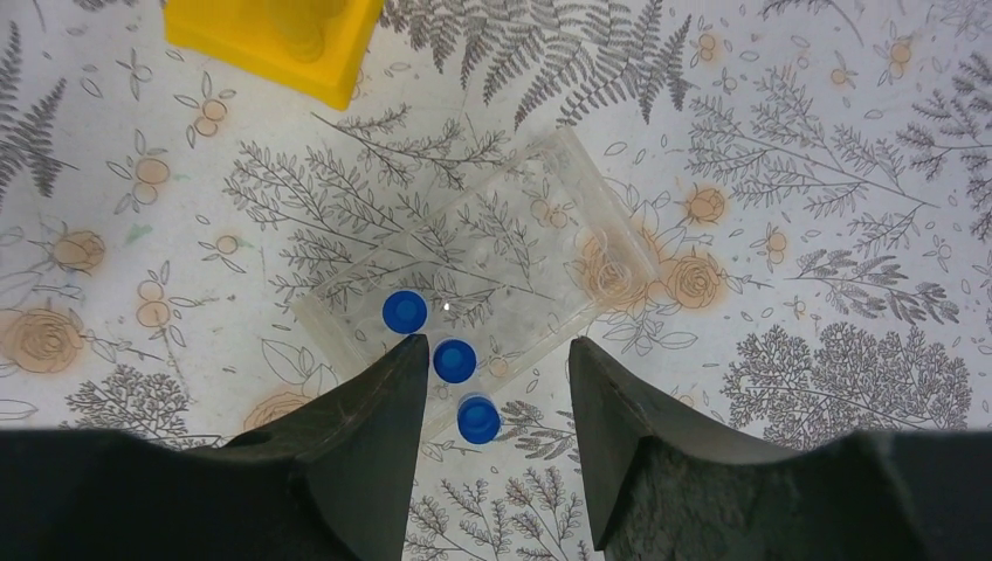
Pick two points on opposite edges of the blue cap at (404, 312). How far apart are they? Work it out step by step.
Actual size ≈ 1.3 cm
Edge pixels: (383, 312), (427, 312)
Size in pixels = 427 - 383 = 44 px
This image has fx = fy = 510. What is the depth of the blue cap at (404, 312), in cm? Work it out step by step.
Depth = focal length × actual size / size in pixels = 510 × 1.3 / 44 = 15.1 cm
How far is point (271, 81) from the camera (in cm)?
22.2
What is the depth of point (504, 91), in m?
0.240
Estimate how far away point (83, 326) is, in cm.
21.0
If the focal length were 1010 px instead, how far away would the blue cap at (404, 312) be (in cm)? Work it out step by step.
Depth = focal length × actual size / size in pixels = 1010 × 1.3 / 44 = 29.8 cm
